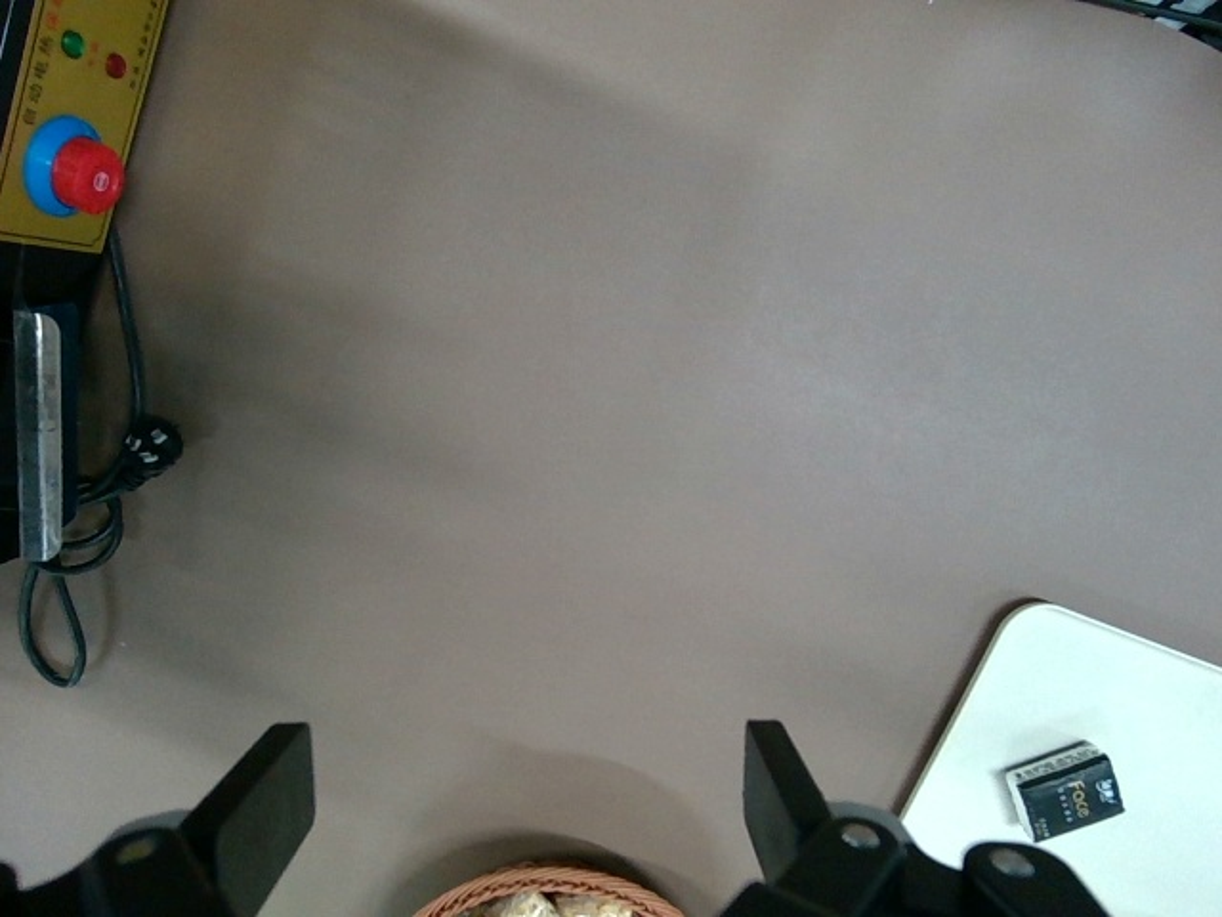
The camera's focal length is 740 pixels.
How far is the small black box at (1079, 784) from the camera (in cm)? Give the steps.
True span ≈ 7.1 cm
Edge pixels: (1017, 806), (1114, 773)
Apparent span = √((1114 − 1017)² + (806 − 773)²) = 102 px
Depth = focal length × true span ÷ apparent span = 740 × 7.1 ÷ 102 = 51.5 cm
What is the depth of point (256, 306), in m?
0.504
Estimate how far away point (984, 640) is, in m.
0.526
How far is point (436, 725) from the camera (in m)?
0.551
